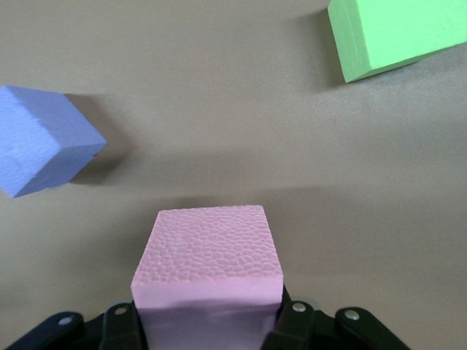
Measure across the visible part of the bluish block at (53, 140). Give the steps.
Actual span ≈ 8.0 cm
Edge pixels: (53, 92), (53, 187)
Span in the image = 187 - 92 = 95 px
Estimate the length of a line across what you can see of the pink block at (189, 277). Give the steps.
Actual span ≈ 5.7 cm
Edge pixels: (133, 277), (282, 277)
Span in the image = 282 - 133 = 149 px
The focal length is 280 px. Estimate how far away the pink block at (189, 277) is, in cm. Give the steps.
Depth = focal length · actual span / span in the image = 280 · 5.7 / 149 = 10.7 cm
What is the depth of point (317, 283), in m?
0.259
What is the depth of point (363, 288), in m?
0.255
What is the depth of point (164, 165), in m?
0.254
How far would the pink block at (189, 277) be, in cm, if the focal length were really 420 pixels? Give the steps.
Depth = focal length · actual span / span in the image = 420 · 5.7 / 149 = 16.1 cm
